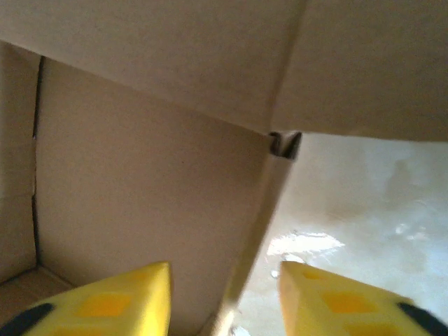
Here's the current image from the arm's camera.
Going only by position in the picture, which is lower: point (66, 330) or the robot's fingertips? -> Point (66, 330) is lower in the picture.
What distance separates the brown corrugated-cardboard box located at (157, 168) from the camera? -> Around 0.139 metres.
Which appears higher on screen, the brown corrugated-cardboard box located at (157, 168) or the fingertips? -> In the 2D image, the brown corrugated-cardboard box located at (157, 168) appears higher than the fingertips.
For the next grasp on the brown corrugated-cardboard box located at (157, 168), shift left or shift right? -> That's left.
